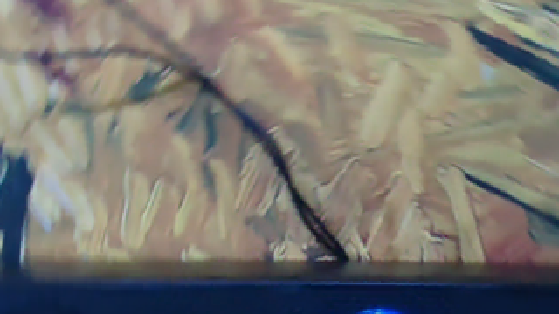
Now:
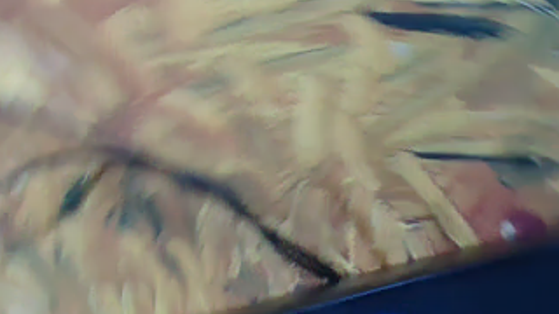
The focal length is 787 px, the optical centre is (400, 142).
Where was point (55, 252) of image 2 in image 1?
[110, 124]
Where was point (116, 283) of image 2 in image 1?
[151, 175]
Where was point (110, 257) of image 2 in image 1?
[158, 149]
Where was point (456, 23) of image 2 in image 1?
[545, 69]
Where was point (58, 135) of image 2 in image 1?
[148, 30]
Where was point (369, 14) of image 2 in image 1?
[469, 28]
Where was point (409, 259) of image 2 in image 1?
[421, 261]
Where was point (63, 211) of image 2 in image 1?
[130, 98]
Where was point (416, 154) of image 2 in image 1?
[466, 175]
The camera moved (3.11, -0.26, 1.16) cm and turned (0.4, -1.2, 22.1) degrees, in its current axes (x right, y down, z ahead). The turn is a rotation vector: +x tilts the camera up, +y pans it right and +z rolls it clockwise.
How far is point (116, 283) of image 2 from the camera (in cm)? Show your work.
In image 1: (151, 175)
Lens distortion: small
With the camera's turn undone = (151, 175) rotated by (-0.4, 1.2, -22.1) degrees = (200, 268)
Disparity in x = 200 - 116 = 84 px
Pixels from centre = 200 - 400 = -200 px
Depth = (focal length * move right - pixels from centre * move ahead) / disparity = (787 * 3.11 - (-200) * 1.16) / 84 = (2447.57 - (-232)) / 84 = 2679.57 / 84 = 31.9 cm
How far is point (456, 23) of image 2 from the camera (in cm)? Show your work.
In image 1: (545, 69)
Lens distortion: small
With the camera's turn undone = (545, 69) rotated by (-0.4, 1.2, -22.1) degrees = (524, 22)
Disparity in x = 524 - 456 = 68 px
Pixels from centre = 524 - 400 = 124 px
Depth = (focal length * move right - pixels from centre * move ahead) / disparity = (787 * 3.11 - 124 * 1.16) / 68 = (2447.57 - 143.84) / 68 = 2303.73 / 68 = 33.9 cm
